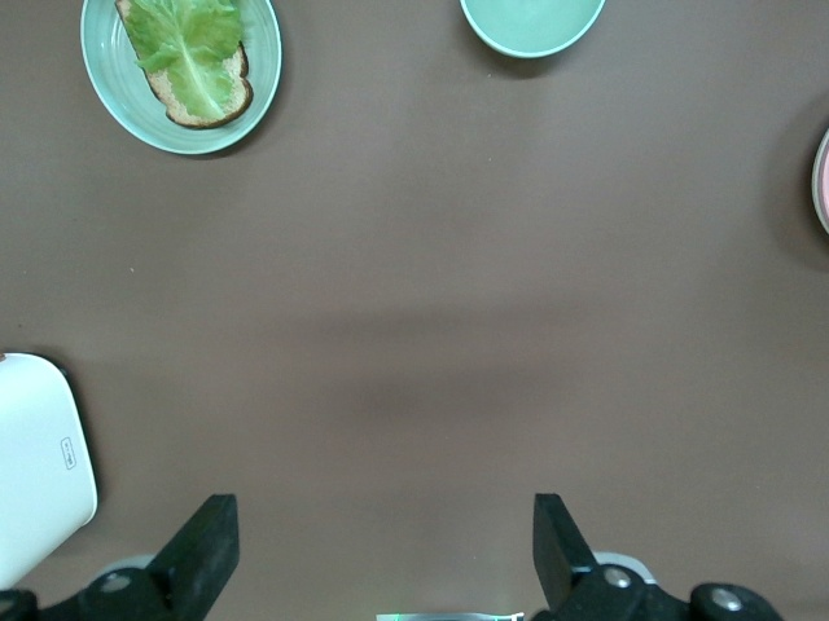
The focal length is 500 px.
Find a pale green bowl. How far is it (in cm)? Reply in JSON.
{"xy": [525, 29], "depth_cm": 48.2}
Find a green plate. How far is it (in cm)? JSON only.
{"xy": [119, 83], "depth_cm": 51.1}
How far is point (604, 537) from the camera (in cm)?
61.8
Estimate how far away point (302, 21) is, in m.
0.50
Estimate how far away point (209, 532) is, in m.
0.13
